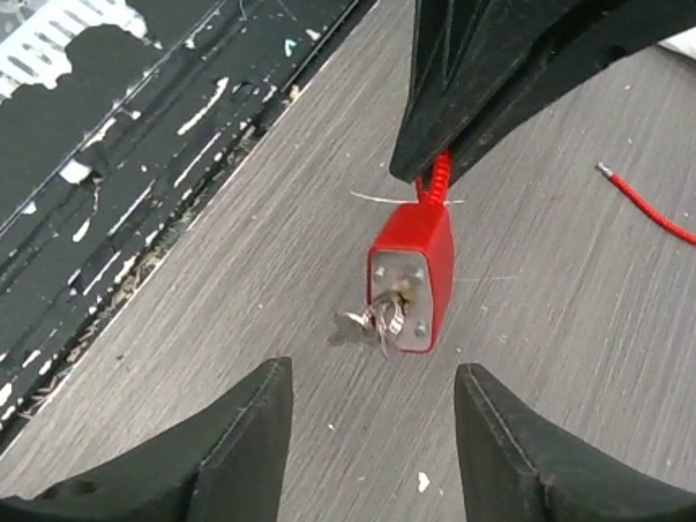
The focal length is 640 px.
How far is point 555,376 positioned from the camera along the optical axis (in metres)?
0.41

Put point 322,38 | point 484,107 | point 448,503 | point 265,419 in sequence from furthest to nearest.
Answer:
point 322,38, point 448,503, point 484,107, point 265,419

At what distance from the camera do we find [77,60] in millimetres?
368

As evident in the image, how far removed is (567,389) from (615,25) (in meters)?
0.29

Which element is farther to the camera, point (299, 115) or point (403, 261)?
point (299, 115)

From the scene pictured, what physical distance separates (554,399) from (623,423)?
5.7cm

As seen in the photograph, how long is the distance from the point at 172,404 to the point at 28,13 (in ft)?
0.76

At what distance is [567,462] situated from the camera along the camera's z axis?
0.275ft

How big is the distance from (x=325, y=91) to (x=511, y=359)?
0.21 meters

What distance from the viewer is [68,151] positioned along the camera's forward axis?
1.151 ft

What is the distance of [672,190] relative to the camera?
1.622ft

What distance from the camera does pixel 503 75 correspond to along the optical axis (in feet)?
0.61

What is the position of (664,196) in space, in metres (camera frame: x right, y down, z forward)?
(0.248, -0.050, 0.489)

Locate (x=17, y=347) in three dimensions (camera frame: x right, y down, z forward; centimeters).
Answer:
(-16.1, 4.2, 31.5)

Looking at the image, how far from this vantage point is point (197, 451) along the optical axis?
9.0 cm

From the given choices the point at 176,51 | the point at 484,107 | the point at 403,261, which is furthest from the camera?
the point at 176,51

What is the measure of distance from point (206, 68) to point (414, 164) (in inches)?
8.68

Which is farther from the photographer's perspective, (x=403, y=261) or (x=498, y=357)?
(x=498, y=357)

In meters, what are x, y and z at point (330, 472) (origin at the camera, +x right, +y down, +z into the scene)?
(-0.010, 0.115, 0.342)

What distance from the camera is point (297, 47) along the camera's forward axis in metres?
0.42

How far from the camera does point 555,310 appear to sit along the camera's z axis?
42.3 cm

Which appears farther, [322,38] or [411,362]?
[322,38]

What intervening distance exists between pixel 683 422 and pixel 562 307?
0.12 metres
